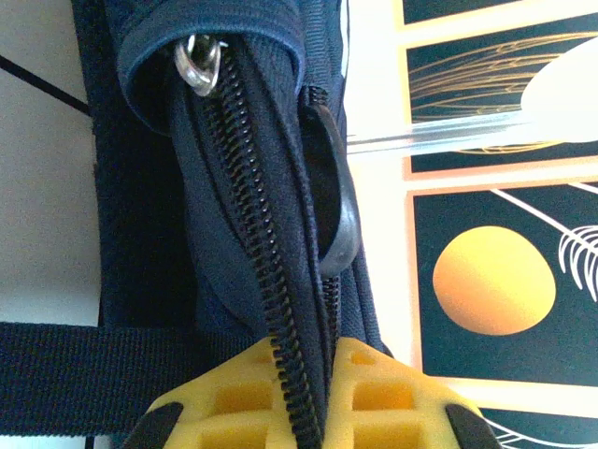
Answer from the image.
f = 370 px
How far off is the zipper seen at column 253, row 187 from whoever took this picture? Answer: 7.0 centimetres
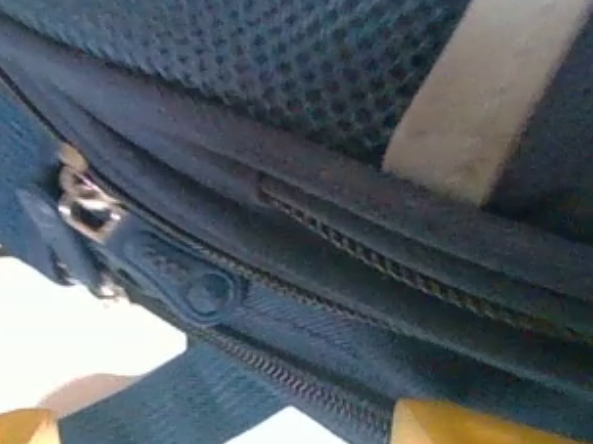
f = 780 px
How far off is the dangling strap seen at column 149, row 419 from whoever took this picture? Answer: 19.8 centimetres
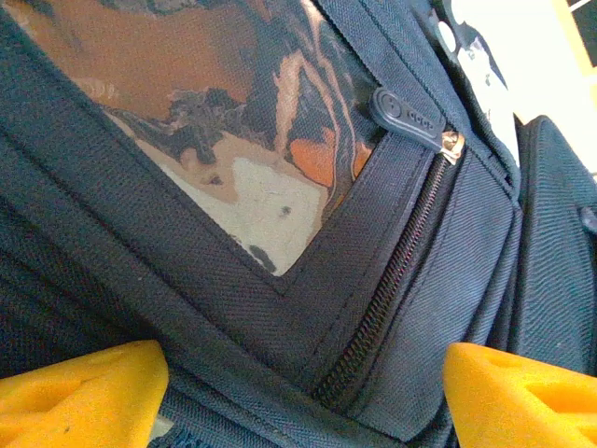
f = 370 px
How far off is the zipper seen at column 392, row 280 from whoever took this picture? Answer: 13.4 centimetres
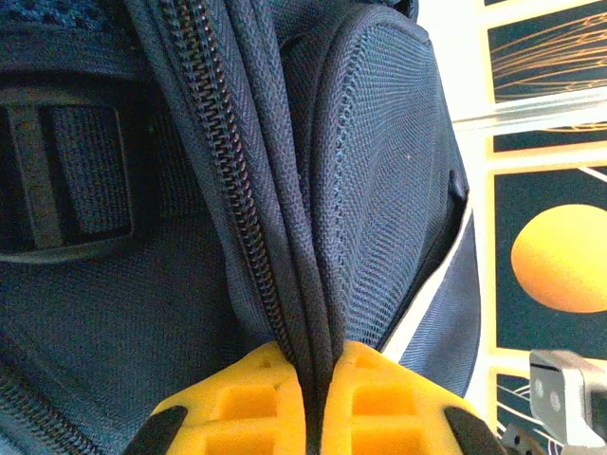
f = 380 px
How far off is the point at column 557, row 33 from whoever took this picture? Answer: 49.1 centimetres
